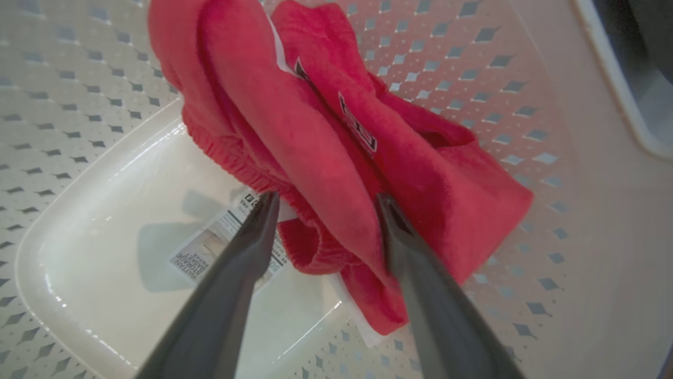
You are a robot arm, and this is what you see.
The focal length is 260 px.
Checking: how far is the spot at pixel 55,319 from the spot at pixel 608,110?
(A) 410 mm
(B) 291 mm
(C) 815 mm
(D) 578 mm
(B) 291 mm
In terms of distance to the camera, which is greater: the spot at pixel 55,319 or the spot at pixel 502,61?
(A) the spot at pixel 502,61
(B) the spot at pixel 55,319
(B) the spot at pixel 55,319
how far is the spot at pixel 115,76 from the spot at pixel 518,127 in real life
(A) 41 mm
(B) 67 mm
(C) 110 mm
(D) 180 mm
(D) 180 mm
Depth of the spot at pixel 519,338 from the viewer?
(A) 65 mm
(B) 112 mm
(B) 112 mm
